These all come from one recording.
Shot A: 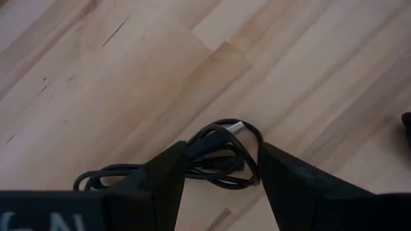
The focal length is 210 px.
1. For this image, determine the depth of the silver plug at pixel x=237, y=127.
0.140 meters
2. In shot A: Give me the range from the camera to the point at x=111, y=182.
0.147 meters
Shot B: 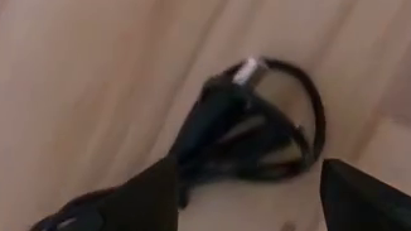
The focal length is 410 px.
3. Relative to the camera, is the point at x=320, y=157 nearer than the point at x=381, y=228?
no
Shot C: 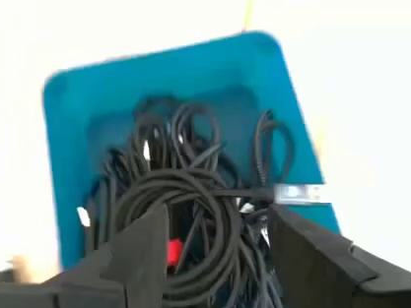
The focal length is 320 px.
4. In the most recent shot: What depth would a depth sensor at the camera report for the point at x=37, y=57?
0.312 meters
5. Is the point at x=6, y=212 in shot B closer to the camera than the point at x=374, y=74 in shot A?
no
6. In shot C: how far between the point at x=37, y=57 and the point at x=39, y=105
0.053 meters
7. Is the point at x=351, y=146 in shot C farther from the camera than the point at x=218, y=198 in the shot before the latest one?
yes
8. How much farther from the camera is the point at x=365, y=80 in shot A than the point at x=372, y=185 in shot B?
0.055 meters
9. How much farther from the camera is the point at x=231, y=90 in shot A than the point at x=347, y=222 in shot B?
0.057 meters
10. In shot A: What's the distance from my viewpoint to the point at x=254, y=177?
0.142 meters
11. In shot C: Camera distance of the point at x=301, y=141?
0.239 meters
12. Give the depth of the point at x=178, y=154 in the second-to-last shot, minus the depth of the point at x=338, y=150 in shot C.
-0.137 meters
